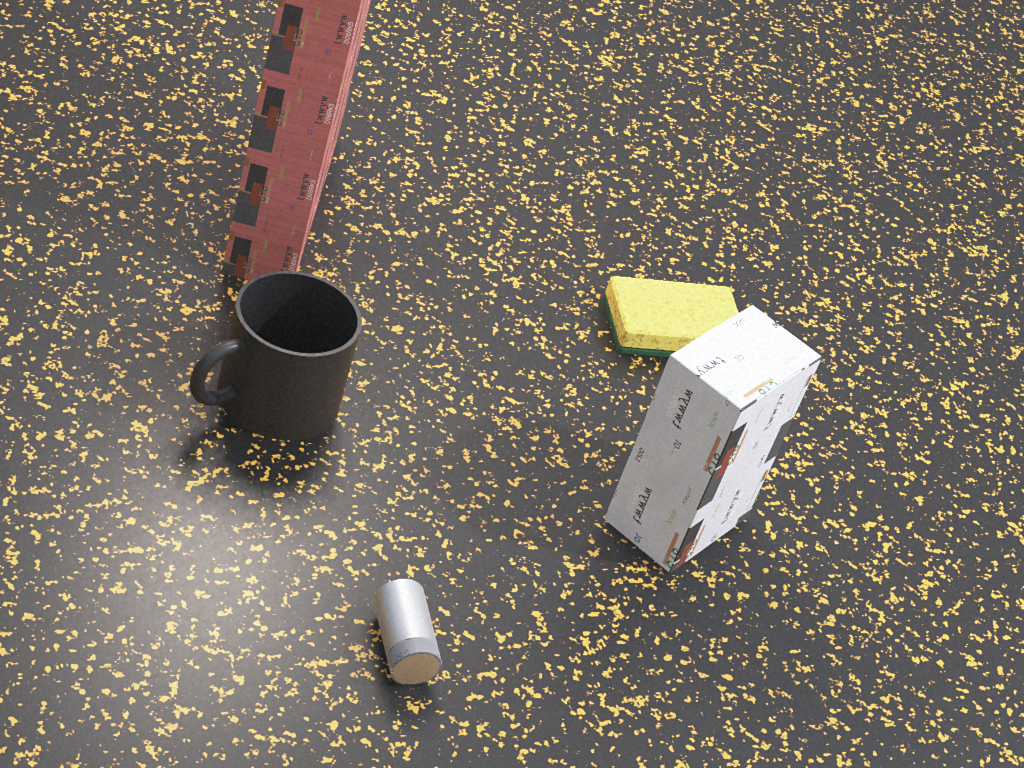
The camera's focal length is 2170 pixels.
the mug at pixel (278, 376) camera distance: 4.8 ft
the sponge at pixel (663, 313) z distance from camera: 5.5 ft
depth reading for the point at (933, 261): 6.1 ft
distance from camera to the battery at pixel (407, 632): 4.5 ft
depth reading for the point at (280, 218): 5.2 ft
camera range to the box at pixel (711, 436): 4.7 ft
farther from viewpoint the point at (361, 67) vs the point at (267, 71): the point at (361, 67)
